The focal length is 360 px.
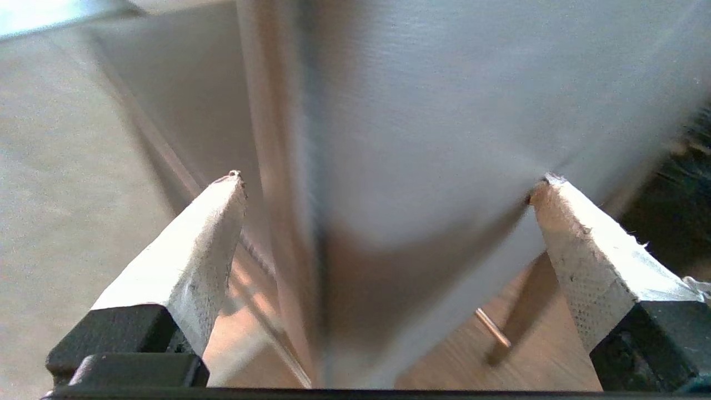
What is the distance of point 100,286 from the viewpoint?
785 millimetres
